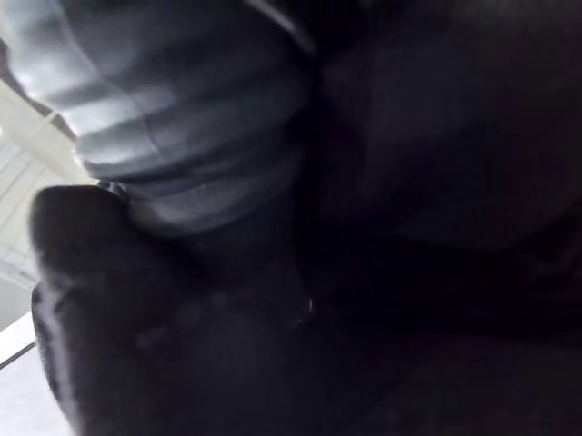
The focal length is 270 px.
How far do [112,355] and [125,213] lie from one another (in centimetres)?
3.2

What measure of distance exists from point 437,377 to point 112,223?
82mm

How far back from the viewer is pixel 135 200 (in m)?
0.066

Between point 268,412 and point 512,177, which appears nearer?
point 268,412

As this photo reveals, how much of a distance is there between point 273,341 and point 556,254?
8.7 centimetres

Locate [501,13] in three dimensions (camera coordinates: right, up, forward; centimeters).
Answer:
(5.0, 5.0, 6.1)

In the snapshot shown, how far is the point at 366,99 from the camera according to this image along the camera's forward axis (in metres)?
0.076

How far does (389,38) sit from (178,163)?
61 millimetres

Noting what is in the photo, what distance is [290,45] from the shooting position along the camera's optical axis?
6.3cm

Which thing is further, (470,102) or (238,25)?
(470,102)

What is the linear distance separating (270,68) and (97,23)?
3.3 cm

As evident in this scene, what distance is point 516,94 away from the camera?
7.0cm

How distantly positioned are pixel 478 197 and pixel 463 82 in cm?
3.3

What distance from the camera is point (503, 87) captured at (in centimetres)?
7.0

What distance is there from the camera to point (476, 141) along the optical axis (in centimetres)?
7.7

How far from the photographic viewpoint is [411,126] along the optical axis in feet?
0.255

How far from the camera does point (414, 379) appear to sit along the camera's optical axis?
6.1cm

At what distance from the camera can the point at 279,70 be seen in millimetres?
63

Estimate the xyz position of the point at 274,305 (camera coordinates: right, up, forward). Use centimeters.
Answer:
(-0.3, -2.1, 7.5)

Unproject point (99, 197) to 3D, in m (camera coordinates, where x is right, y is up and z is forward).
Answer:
(-0.045, 0.008, 0.066)

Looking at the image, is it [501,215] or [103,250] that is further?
[501,215]
